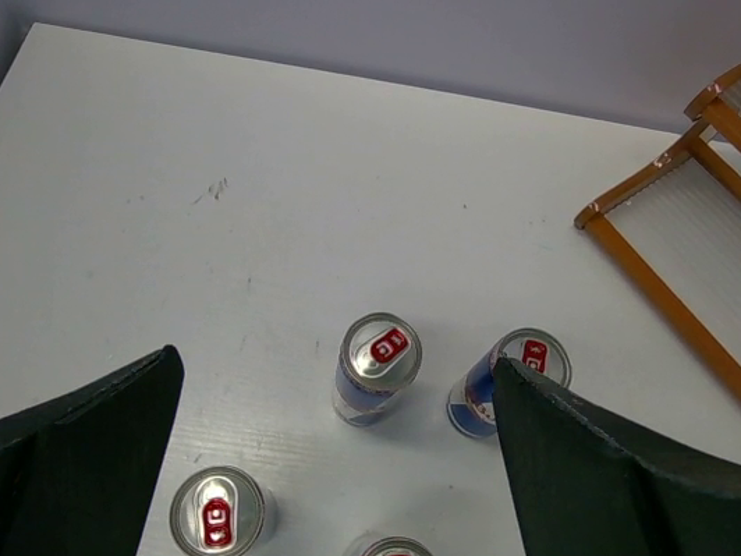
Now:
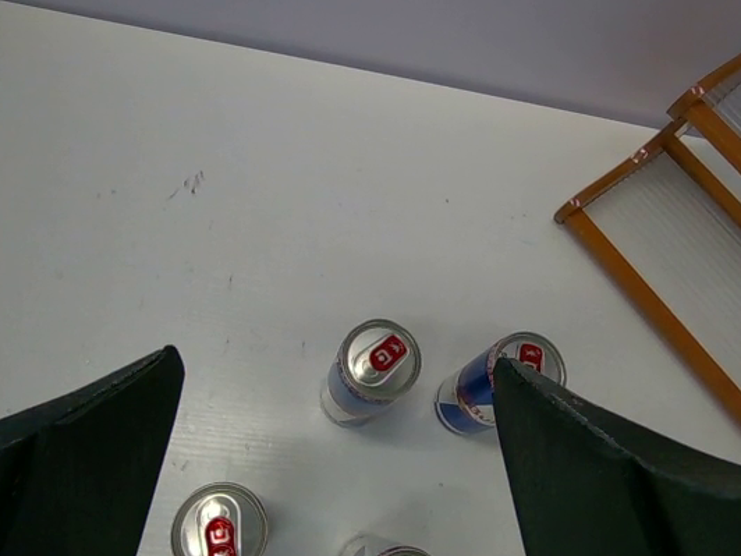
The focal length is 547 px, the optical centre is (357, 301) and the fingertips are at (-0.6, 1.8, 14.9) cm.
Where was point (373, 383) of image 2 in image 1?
[374, 374]
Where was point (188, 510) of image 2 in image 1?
[187, 491]
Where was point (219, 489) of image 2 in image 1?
[218, 472]
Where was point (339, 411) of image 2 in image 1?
[346, 408]
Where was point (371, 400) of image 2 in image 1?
[372, 392]
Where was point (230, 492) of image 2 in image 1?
[229, 475]
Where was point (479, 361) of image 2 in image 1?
[485, 360]
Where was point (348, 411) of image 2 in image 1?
[355, 407]
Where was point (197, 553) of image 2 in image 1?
[194, 533]
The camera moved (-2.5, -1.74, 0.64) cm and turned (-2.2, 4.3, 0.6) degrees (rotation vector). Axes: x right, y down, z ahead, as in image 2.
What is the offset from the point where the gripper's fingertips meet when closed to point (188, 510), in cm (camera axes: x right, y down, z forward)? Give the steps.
Match in image 1: (187, 491)
Lens distortion: small
Corrected for the turn = (187, 491) rotated by (2.2, -4.3, -0.6) degrees = (145, 474)
Shift in x = 145 − 188 = -43 px
Pixels from centre = 145 − 357 = -212 px
Depth = (focal length × move right − pixels from centre × move ahead) / shift = (547 × (-2.5) − (-212) × 0.64) / (-43) = (-1367.5 − (-135.68)) / (-43) = -1231.82 / (-43) = 28.6 cm
Right of the camera = (x − centre x) × depth / focal length = (188 − 357) × 28.6 / 547 = -8.8 cm
Down from the camera = (y − centre y) × depth / focal length = (510 − 301) × 28.6 / 547 = 10.9 cm
From the fingertips = (right, down, depth) − fingertips = (-8.8, 10.9, 28.6) − (-0.6, 1.8, 14.9) = (-8.2, 9.1, 13.7) cm
Between the fingers? no
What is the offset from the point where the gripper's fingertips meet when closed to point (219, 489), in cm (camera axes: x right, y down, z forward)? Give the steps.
Match in image 1: (218, 472)
Lens distortion: small
Corrected for the turn = (218, 472) rotated by (2.2, -4.3, -0.6) degrees = (177, 454)
Shift in x = 177 − 219 = -42 px
Pixels from centre = 177 − 357 = -180 px
Depth = (focal length × move right − pixels from centre × move ahead) / shift = (547 × (-2.5) − (-180) × 0.64) / (-42) = (-1367.5 − (-115.2)) / (-42) = -1252.3 / (-42) = 29.8 cm
Right of the camera = (x − centre x) × depth / focal length = (219 − 357) × 29.8 / 547 = -7.5 cm
Down from the camera = (y − centre y) × depth / focal length = (489 − 301) × 29.8 / 547 = 10.2 cm
From the fingertips = (right, down, depth) − fingertips = (-7.5, 10.2, 29.8) − (-0.6, 1.8, 14.9) = (-6.9, 8.4, 14.9) cm
Between the fingers? no
